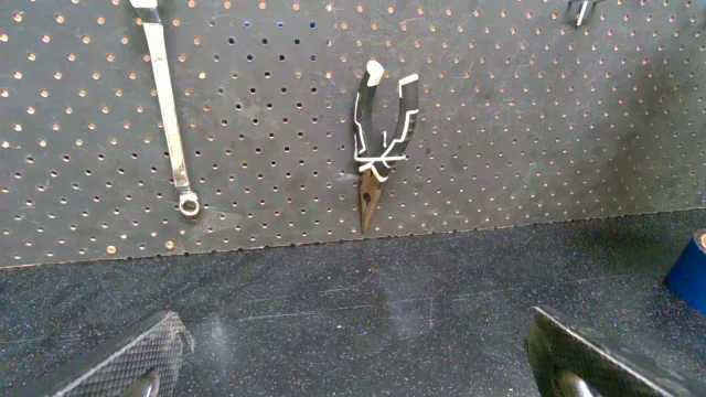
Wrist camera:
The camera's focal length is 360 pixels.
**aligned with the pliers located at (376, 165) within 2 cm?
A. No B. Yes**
A

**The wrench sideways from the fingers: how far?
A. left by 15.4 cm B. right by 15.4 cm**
A

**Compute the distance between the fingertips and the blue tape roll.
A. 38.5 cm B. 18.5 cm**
A

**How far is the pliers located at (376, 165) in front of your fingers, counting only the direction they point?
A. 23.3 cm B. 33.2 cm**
A

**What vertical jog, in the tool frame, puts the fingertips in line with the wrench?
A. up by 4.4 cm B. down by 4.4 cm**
A

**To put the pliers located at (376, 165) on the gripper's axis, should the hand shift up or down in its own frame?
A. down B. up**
A

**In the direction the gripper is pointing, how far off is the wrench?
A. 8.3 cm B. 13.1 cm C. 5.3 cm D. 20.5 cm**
D

